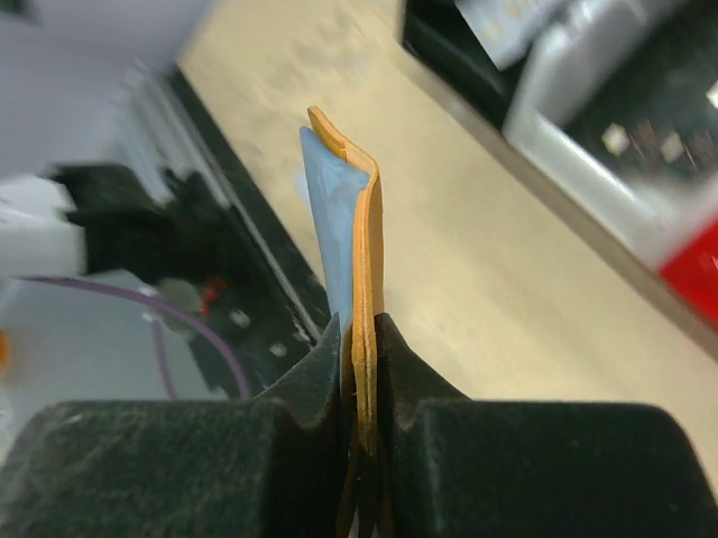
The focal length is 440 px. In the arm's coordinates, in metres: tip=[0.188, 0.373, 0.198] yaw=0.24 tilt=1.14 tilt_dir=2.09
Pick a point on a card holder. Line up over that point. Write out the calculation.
Card holder: at (357, 224)
Going straight down, the gripper lands at: (503, 336)
Gap right in the picture ≈ 0.019 m (measured in the arm's xy plane; from this camera angle, the point appears left of the landing spot)
Gap up in the picture ≈ 0.023 m
Picture right, in the arm's axes = (cos(yaw), sin(yaw)) = (cos(0.24), sin(0.24)) = (0.971, 0.238)
Picture up, in the arm's axes = (-sin(yaw), cos(yaw)) = (-0.238, 0.971)
Move = gap right × picture right + gap up × picture up = 0.019 × (0.971, 0.238) + 0.023 × (-0.238, 0.971) = (0.013, 0.027) m
New position = tip + move = (0.188, 0.373) + (0.013, 0.027) = (0.201, 0.400) m
Distance to move = √(0.013² + 0.027²) = 0.030 m
Lined up to begin with (within 0.02 m)? 0.030 ≥ 0.02, so no
